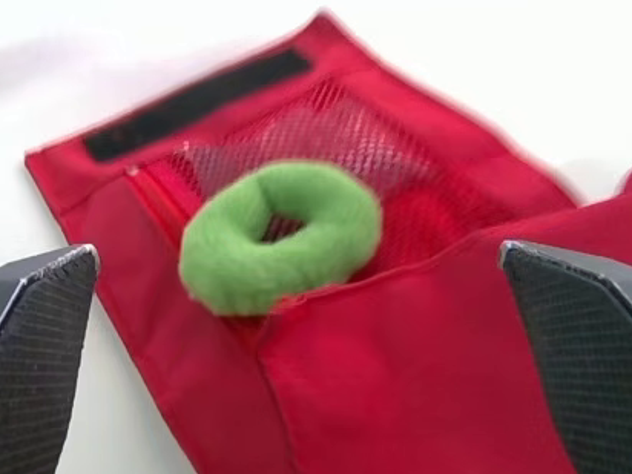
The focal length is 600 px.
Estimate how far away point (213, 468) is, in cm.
17.5
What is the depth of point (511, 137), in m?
0.27
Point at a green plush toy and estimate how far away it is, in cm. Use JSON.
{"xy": [238, 273], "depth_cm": 19.5}
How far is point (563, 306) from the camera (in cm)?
8.3
